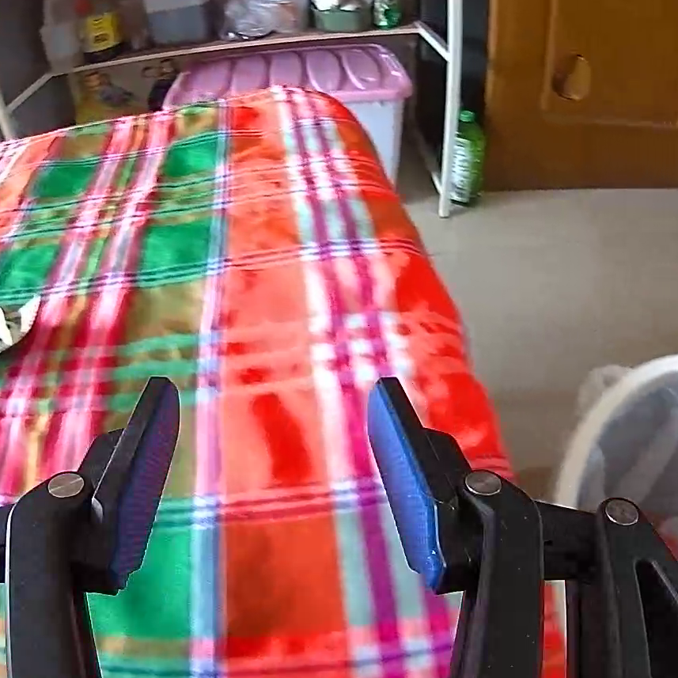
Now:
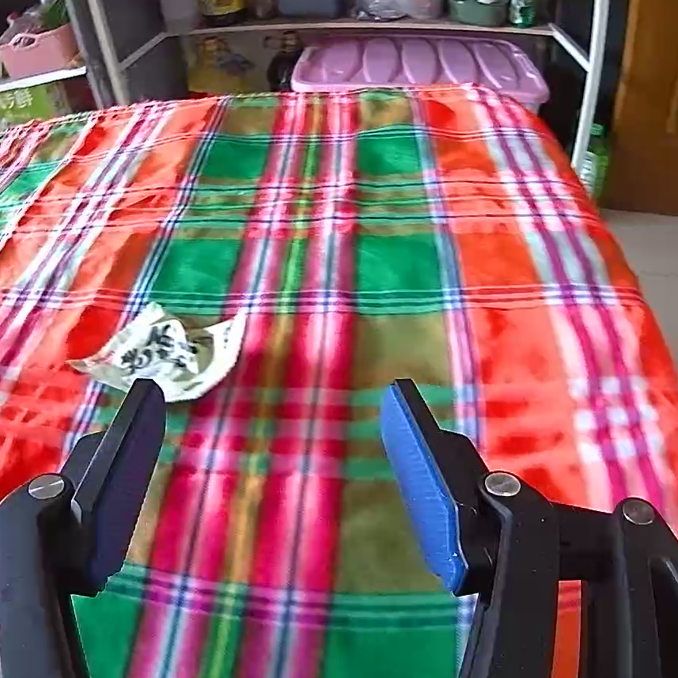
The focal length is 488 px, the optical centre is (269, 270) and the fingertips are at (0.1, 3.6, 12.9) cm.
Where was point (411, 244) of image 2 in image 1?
[191, 228]
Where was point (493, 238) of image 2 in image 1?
[264, 213]
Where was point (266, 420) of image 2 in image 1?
[56, 373]
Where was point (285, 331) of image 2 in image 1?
[80, 308]
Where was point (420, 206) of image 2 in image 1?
[206, 196]
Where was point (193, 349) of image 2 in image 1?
[9, 326]
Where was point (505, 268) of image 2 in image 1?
[269, 236]
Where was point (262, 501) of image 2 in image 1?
[48, 432]
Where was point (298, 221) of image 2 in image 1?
[105, 223]
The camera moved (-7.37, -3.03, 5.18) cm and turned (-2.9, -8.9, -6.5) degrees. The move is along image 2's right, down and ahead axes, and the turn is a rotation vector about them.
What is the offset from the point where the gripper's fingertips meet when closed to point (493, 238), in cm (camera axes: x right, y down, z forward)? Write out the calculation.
In image 1: (264, 213)
Lens distortion: too large to triangulate
Estimated depth ~ 24.6 cm
Right of the camera ~ 12.2 cm
Down from the camera ~ -1.7 cm
Offset = (right, down, depth) - fingertips = (12.2, -1.7, 24.6) - (0.1, 3.6, 12.9) = (12.1, -5.3, 11.7) cm
Would closing now pinch that exact spot? no
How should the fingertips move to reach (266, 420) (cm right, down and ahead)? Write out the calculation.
In image 1: (56, 373)
Lens distortion: too large to triangulate
Estimated depth ~ 18.9 cm
Right of the camera ~ -0.1 cm
Down from the camera ~ 6.0 cm
Offset = (right, down, depth) - fingertips = (-0.1, 6.0, 18.9) - (0.1, 3.6, 12.9) = (-0.2, 2.4, 6.0) cm
Would closing now pinch that exact spot? no
